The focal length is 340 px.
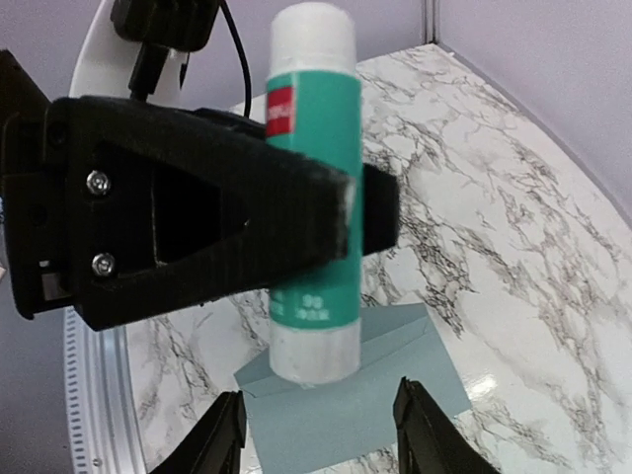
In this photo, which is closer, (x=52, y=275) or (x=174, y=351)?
(x=52, y=275)

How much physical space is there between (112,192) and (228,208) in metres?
0.037

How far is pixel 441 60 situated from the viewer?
0.603 meters

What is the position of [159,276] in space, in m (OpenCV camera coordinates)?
(-0.033, 0.009, 0.070)

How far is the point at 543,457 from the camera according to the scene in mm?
233

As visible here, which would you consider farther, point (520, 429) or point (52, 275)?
point (520, 429)

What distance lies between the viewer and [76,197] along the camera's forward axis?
0.076 meters

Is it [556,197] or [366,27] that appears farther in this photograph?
[366,27]

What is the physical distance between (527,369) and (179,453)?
0.356 metres

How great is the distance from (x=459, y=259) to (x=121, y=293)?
372 mm

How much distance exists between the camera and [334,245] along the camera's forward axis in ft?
0.173

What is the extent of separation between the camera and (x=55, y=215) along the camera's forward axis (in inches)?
3.23

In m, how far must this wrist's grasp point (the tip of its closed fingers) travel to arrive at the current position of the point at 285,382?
0.262

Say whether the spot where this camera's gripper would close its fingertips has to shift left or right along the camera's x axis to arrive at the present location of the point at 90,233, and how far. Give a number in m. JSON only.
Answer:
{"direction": "left", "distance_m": 0.057}

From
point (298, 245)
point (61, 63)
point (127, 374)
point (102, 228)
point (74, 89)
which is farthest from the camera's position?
point (61, 63)

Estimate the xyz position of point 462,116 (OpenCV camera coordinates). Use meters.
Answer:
(0.255, -0.196, 0.501)

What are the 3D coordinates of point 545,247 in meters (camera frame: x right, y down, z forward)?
(0.296, 0.016, 0.354)

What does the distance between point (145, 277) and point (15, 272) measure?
5.2 cm

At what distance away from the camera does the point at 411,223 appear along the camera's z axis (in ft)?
1.350

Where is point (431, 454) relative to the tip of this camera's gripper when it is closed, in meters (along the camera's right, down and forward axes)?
(0.029, 0.002, -0.026)

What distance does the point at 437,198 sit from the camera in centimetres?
42.3

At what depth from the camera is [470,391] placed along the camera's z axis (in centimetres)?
29.2

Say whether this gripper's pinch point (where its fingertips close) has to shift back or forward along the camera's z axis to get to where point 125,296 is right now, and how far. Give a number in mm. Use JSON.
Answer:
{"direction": "back", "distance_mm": 19}

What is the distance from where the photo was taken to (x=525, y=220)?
0.380 meters

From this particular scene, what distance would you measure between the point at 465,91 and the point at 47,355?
83.6 centimetres

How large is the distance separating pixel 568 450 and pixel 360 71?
690 millimetres

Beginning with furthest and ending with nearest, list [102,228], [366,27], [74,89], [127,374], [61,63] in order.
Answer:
[366,27] > [61,63] > [127,374] > [74,89] > [102,228]
